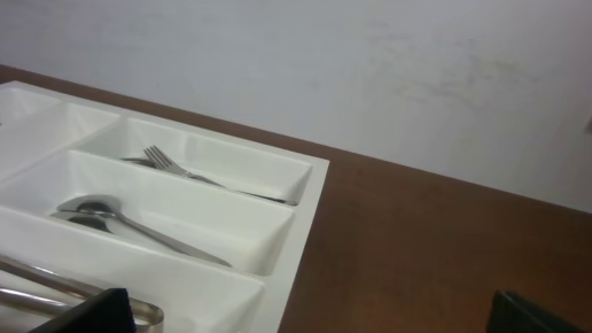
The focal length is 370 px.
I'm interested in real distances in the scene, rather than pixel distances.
est. distance the point at (288, 177) to the point at (135, 125) ... 21cm
sensor-to-point at (361, 310) distance ... 33cm
closest between the point at (16, 214) and the point at (423, 83) ... the point at (16, 214)
the point at (135, 125) minus the point at (499, 324) depth ... 39cm
